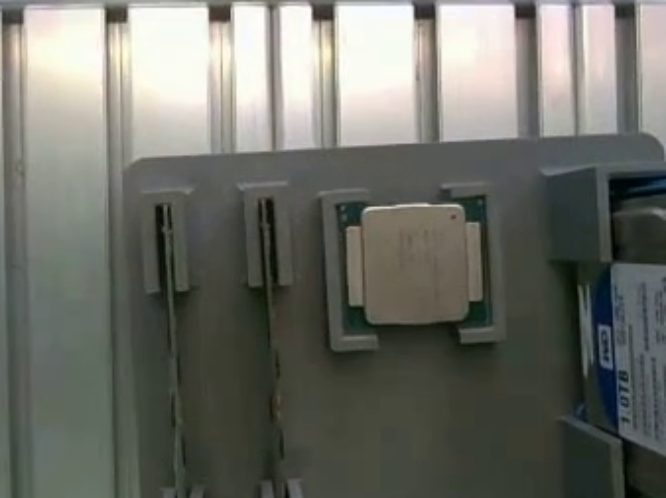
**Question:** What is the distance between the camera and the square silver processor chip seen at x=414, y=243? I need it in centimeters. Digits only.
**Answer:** 28.0

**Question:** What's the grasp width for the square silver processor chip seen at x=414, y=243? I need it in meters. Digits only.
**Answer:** 0.038

